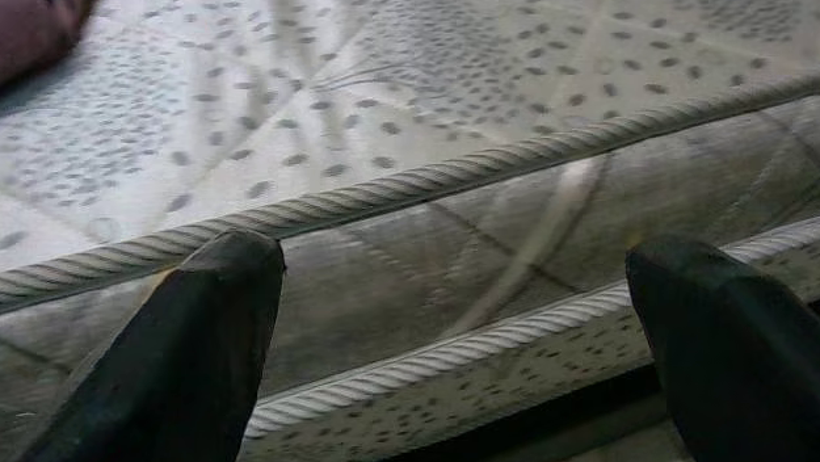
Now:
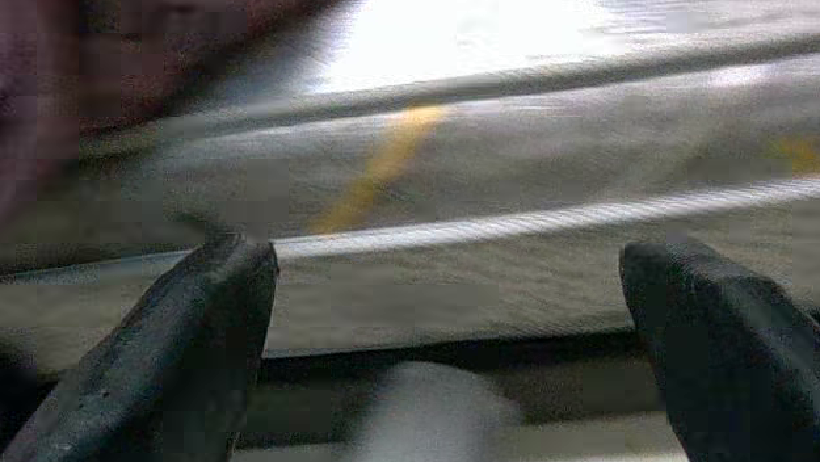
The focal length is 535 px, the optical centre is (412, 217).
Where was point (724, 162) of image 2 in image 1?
[571, 279]
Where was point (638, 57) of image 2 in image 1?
[461, 174]
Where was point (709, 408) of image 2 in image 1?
on the gripper
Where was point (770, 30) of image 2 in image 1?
[596, 129]
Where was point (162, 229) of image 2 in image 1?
out of view
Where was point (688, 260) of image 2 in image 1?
on the gripper
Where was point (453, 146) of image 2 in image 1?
hidden
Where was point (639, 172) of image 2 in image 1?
[481, 307]
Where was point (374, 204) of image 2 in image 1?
hidden
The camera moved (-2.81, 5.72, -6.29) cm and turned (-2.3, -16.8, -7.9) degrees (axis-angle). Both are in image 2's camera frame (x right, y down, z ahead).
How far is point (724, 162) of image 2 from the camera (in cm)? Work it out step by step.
Match in image 1: (571, 279)
Lens distortion: small
With the camera's turn undone = (571, 279) rotated by (2.3, 16.8, 7.9) degrees = (751, 301)
Shift in y = 301 - 162 = 139 px
Pixels from centre = 301 - 217 = 84 px
Depth = (focal length * move down - pixels from centre * move ahead) / shift = (535 * 5.72 - 84 * (-6.29)) / 139 = (3060.2 - (-528.36)) / 139 = 3588.56 / 139 = 25.8 cm
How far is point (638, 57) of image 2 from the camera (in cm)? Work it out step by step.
Match in image 1: (461, 174)
Lens distortion: small
With the camera's turn undone = (461, 174) rotated by (2.3, 16.8, 7.9) degrees = (636, 167)
Shift in y = 167 - 57 = 110 px
Pixels from centre = 167 - 217 = -50 px
Depth = (focal length * move down - pixels from centre * move ahead) / shift = (535 * 5.72 - (-50) * (-6.29)) / 110 = (3060.2 - 314.5) / 110 = 2745.7 / 110 = 25.0 cm
